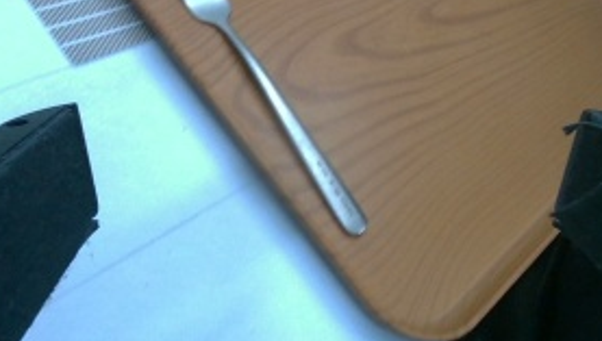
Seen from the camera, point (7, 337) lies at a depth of 0.07 meters.
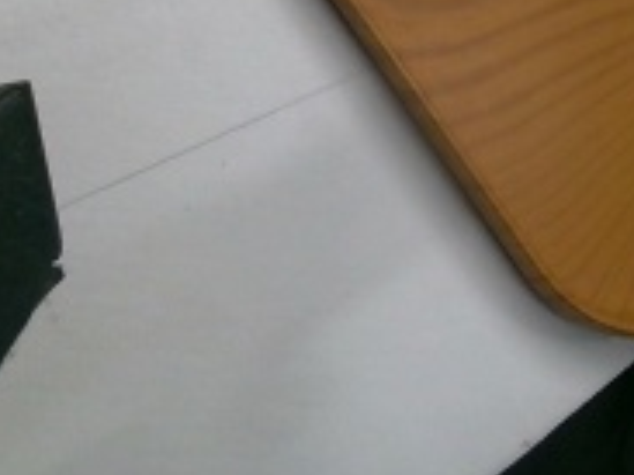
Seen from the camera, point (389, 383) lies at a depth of 0.18 meters.
